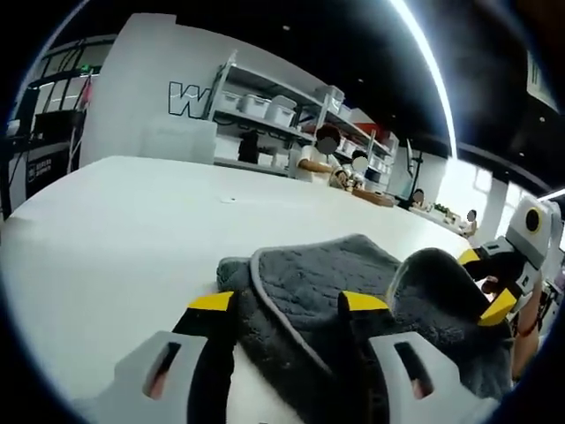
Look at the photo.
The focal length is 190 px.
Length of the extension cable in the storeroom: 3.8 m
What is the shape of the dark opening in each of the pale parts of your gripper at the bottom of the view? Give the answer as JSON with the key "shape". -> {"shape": "elongated slot"}
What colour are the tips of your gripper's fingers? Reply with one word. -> Yellow
Is the surface at (433, 120) nearer the camera than the grey quilted towel at (309, 283) is? Return a boolean. -> False
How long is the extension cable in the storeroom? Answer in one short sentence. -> The extension cable in the storeroom is 3.8 m long.
Length of the straight line joining the white table at (132, 230) and the grey quilted towel at (309, 283)? -> That's roughly 22.1 centimetres.
Is the white table at (132, 230) at a shallower depth than the surface at (388, 129)? Return a boolean. -> True
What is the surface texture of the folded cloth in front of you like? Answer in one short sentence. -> It has a soft, quilted texture.
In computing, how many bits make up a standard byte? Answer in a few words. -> Eight bits
